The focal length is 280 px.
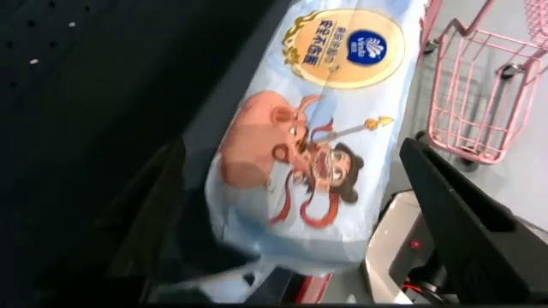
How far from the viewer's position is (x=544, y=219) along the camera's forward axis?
1.037 m

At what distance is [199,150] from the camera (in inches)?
9.59

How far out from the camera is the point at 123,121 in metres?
0.251

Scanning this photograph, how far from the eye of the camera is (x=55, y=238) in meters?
0.218

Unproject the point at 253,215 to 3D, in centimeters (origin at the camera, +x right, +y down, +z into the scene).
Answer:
(-0.8, 2.3, 11.5)

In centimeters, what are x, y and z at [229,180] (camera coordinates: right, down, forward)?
(-1.9, 0.9, 12.1)

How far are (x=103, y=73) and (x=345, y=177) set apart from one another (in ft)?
0.848

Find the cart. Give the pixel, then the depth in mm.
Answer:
[480, 94], 1223 mm

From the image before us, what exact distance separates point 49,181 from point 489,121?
1.468 m

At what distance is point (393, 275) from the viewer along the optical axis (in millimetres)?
866

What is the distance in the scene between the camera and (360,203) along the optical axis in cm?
11.3

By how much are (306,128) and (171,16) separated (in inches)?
9.49

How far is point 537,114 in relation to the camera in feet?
3.825

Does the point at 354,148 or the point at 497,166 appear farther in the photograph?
the point at 497,166

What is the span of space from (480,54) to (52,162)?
1.633m

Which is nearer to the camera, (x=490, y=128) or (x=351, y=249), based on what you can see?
(x=351, y=249)

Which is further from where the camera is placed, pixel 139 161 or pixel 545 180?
pixel 545 180

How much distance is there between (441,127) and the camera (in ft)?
3.849
